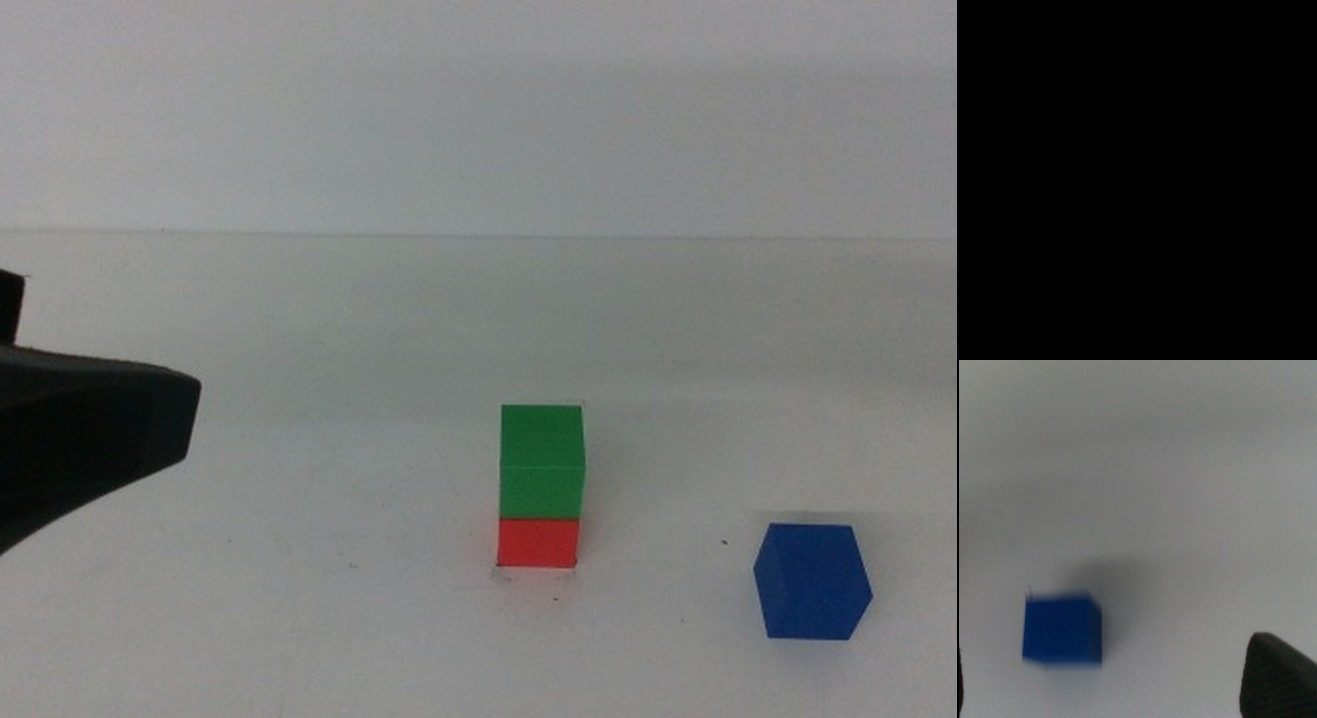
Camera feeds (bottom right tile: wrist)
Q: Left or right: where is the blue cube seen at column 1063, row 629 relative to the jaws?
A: Left, judging by the image.
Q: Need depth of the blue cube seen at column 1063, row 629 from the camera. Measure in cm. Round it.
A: Approximately 33cm.
